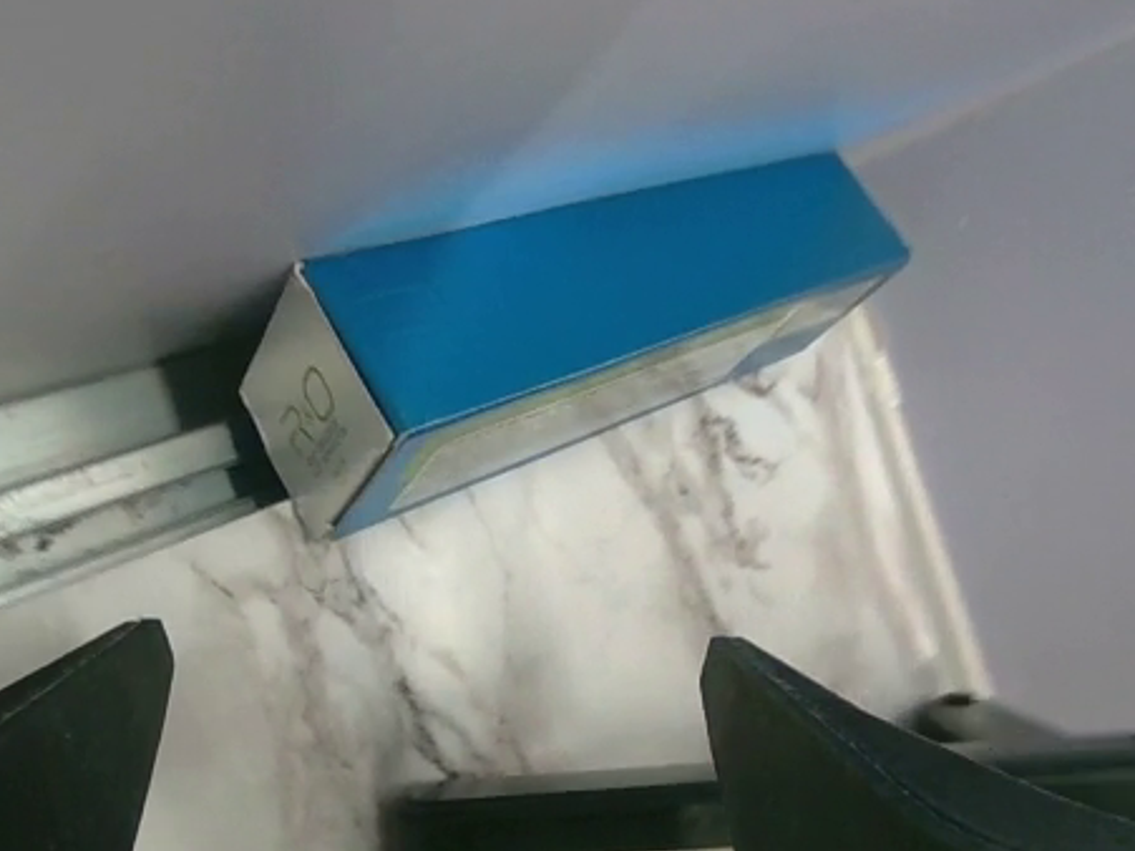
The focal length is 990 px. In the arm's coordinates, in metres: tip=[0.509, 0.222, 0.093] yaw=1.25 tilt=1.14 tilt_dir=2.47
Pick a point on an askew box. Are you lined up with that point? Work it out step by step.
Askew box: pixel (424, 366)
Where the gripper would land if it went straight down: (239, 670)
Gap right in the image ~ 0.014 m
Gap up in the image ~ 0.056 m
Image right, in the arm's axes = (cos(yaw), sin(yaw)) = (cos(1.25), sin(1.25)) = (0.315, 0.949)
Image up, in the arm's axes = (-sin(yaw), cos(yaw)) = (-0.949, 0.315)
Move = gap right * image right + gap up * image up = 0.014 * (0.315, 0.949) + 0.056 * (-0.949, 0.315) = (-0.049, 0.031) m
New position = tip + move = (0.509, 0.222) + (-0.049, 0.031) = (0.460, 0.253) m
Distance to move = sqrt((-0.049)**2 + 0.031**2) = 0.058 m
Lined up (within 0.02 m)? 0.058 >= 0.02, so no
